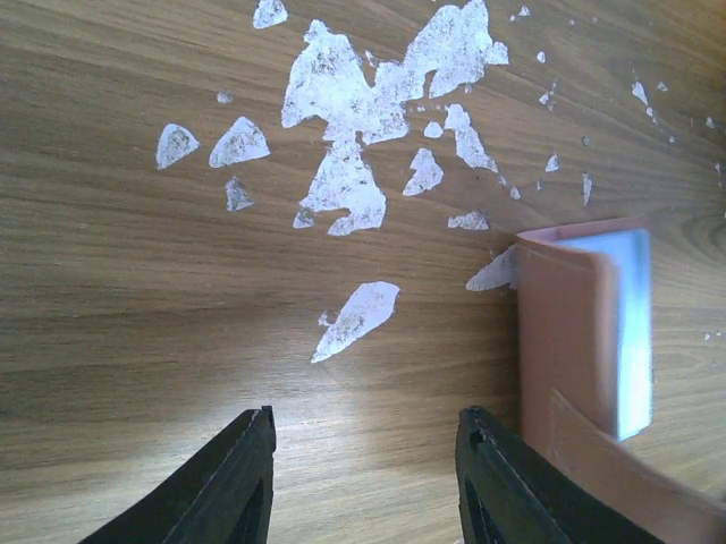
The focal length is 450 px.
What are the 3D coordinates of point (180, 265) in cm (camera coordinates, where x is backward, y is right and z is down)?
(-11.8, -4.8, -0.3)

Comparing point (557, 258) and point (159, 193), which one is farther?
point (557, 258)

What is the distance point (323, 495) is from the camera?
0.474 feet

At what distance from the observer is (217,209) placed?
122mm

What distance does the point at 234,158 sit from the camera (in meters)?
0.123

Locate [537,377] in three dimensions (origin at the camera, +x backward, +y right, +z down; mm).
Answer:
(-167, 66, 38)

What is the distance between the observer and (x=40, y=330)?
105 mm

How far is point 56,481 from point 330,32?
0.143m

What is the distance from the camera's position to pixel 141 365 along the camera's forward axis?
0.116 meters

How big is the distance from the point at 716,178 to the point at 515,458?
0.866 feet

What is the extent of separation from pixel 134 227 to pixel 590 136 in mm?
184

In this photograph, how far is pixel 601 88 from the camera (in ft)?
0.637

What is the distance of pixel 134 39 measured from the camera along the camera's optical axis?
0.109 metres

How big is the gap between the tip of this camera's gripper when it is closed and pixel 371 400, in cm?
5.6

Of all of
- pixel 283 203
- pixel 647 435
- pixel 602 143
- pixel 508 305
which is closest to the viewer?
pixel 283 203

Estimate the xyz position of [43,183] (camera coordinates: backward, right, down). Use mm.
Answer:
(-103, -74, -22)

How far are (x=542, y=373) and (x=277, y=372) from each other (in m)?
0.096

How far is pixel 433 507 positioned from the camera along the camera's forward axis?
0.549 ft

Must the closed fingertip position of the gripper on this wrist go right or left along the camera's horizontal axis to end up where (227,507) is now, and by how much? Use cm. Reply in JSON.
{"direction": "left", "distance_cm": 2.2}

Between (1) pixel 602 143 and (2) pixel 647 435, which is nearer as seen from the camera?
(1) pixel 602 143

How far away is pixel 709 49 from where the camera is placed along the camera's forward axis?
0.233 meters

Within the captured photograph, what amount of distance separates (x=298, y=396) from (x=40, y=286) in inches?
2.93

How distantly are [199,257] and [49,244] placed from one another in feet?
0.112

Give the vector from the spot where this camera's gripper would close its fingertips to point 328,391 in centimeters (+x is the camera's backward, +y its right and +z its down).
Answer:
(-4.7, -1.1, 0.2)

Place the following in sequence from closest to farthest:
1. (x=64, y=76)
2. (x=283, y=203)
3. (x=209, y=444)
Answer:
(x=209, y=444) → (x=64, y=76) → (x=283, y=203)

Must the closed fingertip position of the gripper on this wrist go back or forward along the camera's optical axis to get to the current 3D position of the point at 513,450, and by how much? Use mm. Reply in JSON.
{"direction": "back", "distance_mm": 24}
